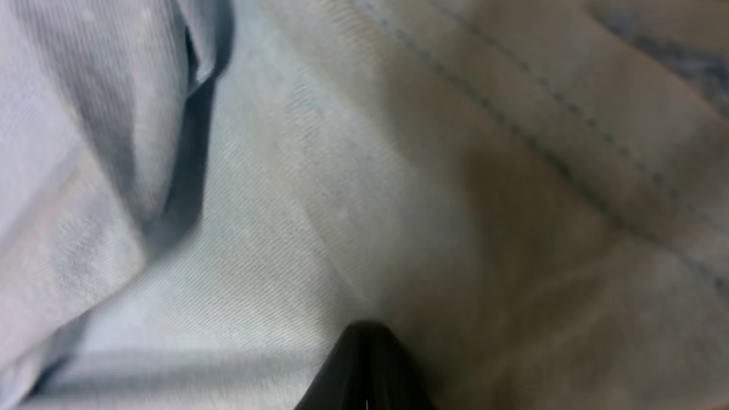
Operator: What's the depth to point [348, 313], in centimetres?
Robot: I'd estimate 9.6 centimetres.
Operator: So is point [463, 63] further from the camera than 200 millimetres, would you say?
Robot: Nope.
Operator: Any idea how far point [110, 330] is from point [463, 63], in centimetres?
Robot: It comes to 12.7 centimetres.
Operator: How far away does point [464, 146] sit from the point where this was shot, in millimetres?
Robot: Depth: 81 millimetres.
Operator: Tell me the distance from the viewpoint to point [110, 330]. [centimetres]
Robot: Approximately 12.2 centimetres.
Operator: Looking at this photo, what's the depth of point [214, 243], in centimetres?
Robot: It's 10.2 centimetres away.
